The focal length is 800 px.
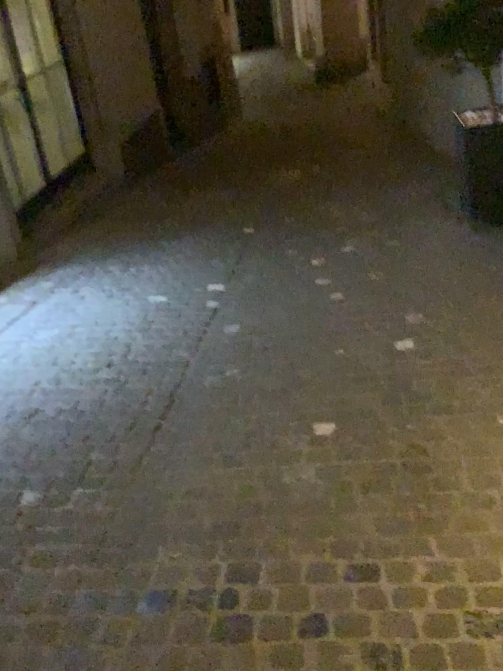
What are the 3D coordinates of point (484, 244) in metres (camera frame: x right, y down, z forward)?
(1.43, -0.56, 4.90)

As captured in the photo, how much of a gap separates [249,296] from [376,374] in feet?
4.69

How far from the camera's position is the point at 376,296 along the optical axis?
14.3 ft

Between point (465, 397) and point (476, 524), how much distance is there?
83 centimetres

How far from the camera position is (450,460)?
2.72 meters

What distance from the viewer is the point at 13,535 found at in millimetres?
2658

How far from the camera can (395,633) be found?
6.63 feet

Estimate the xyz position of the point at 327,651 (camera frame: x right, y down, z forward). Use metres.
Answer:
(0.18, 0.77, 1.99)

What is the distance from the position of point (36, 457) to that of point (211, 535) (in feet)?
3.12

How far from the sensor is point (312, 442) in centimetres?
299

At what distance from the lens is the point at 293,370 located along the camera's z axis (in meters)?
3.63

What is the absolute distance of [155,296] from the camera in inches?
193

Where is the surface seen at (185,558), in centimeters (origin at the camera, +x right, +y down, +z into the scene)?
(-20, 67, 244)

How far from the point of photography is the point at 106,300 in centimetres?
491

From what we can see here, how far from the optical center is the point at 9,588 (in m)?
2.41

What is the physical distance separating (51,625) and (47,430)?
121cm

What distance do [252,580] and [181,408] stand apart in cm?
124
